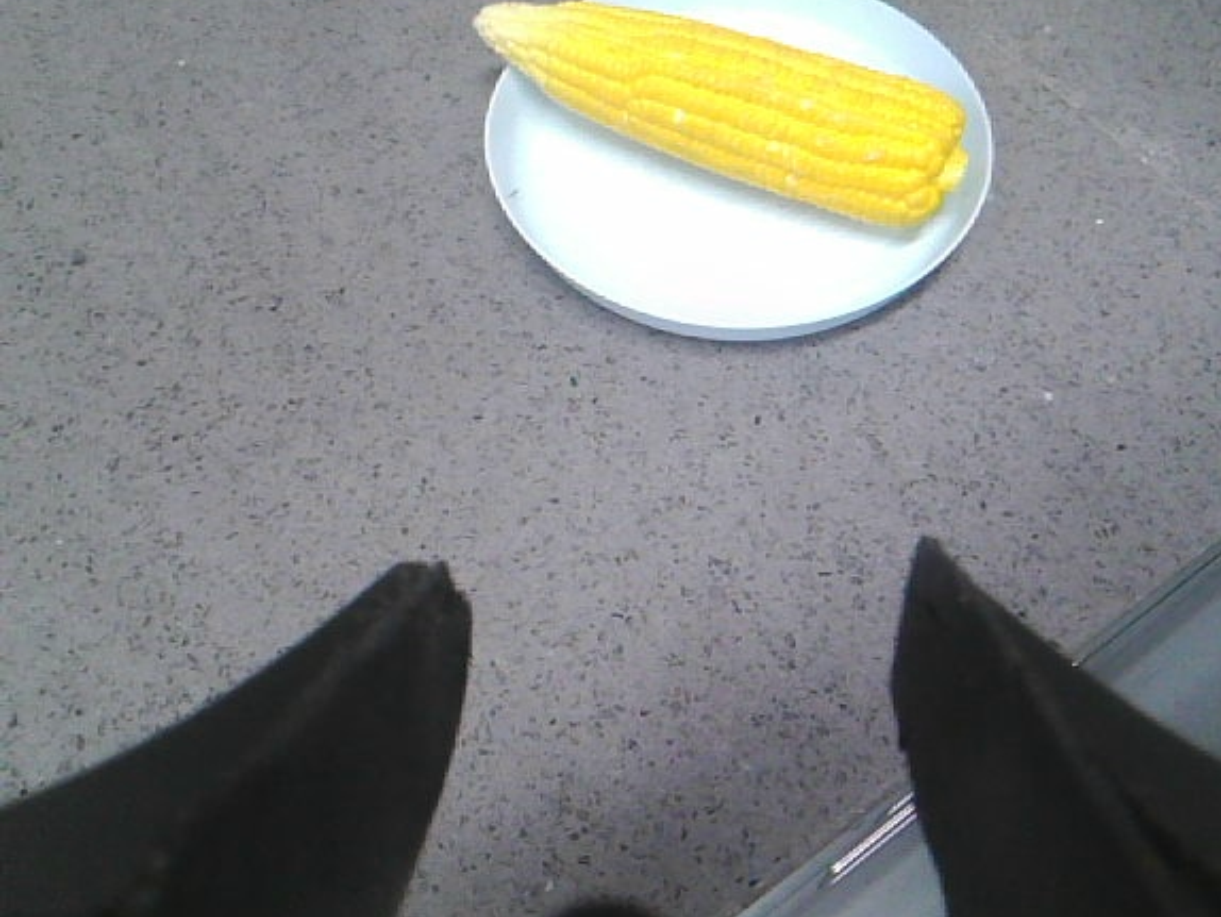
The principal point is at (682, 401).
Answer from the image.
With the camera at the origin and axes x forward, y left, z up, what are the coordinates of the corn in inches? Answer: (13.6, -2.3, 3.4)
